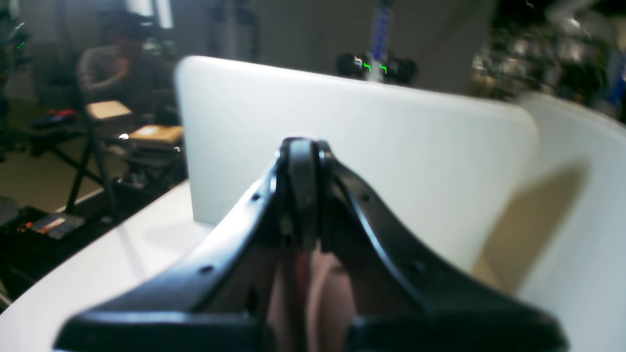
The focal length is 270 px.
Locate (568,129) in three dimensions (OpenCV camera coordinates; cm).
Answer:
(51.4, -9.5, 53.4)

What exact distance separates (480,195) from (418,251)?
539 millimetres

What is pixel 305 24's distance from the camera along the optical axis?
2.234 m

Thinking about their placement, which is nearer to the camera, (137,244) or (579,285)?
(579,285)

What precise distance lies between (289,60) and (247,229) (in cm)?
254.2

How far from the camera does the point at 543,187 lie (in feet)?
1.923

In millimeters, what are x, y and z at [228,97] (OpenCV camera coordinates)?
(-179, -166, 560)

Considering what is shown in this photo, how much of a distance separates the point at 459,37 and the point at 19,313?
2.598m

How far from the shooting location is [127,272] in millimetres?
583

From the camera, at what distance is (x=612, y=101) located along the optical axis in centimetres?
102.6

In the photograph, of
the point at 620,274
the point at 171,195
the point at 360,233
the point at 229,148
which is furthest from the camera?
the point at 171,195

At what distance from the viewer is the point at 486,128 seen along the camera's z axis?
45.1 centimetres

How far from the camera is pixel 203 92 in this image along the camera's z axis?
57.3cm

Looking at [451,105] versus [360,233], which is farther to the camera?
[451,105]

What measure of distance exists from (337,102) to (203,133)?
1.085 ft

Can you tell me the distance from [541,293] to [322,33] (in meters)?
2.254

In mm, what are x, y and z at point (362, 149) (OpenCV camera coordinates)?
(96, -53, 535)

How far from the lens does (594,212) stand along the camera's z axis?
0.463m

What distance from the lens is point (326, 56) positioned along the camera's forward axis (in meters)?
2.311

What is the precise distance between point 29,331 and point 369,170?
26.33 inches

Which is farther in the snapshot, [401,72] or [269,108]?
[401,72]

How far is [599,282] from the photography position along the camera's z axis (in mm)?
442

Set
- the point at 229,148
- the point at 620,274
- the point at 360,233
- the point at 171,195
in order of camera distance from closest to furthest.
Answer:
the point at 360,233 < the point at 620,274 < the point at 229,148 < the point at 171,195
